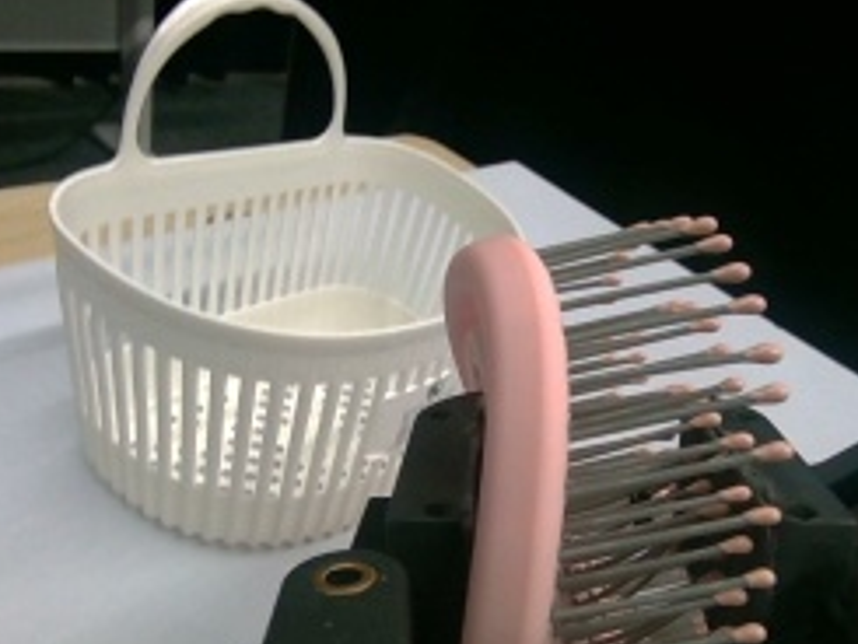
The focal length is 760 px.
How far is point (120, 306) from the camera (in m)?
0.205
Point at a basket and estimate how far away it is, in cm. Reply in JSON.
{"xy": [253, 260], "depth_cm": 31.2}
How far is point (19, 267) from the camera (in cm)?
34.1
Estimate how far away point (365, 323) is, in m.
0.354
